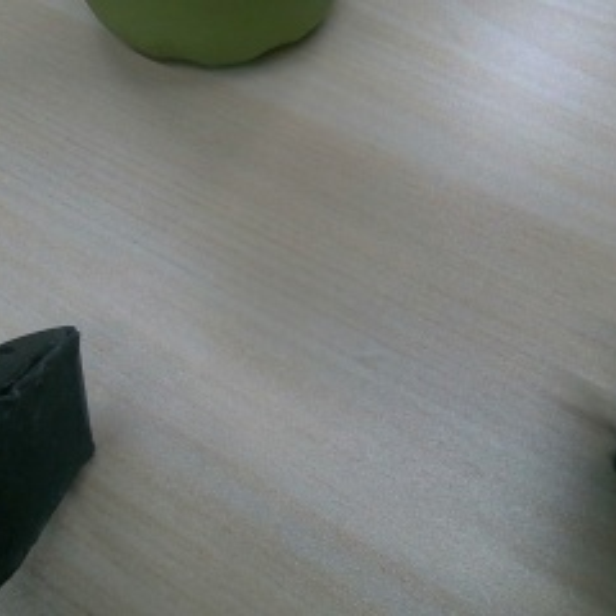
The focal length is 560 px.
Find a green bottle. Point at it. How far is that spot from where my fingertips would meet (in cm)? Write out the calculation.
Where the fingertips would meet: at (348, 350), depth ≈ 11.2 cm
Green bottle: at (211, 32), depth ≈ 12.7 cm
Forward = object depth − fingertip depth = 12.7 − 11.2 = 1.5 cm
Right of the fingertips ≈ -3.0 cm
Down from the fingertips ≈ -7.2 cm
Straight-line distance = √(forward² + right² + down²) = √(1.5² + (-3.0)² + (-7.2)²) = 7.9 cm
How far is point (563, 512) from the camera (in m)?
0.095
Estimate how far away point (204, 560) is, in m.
0.090
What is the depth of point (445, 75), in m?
0.140
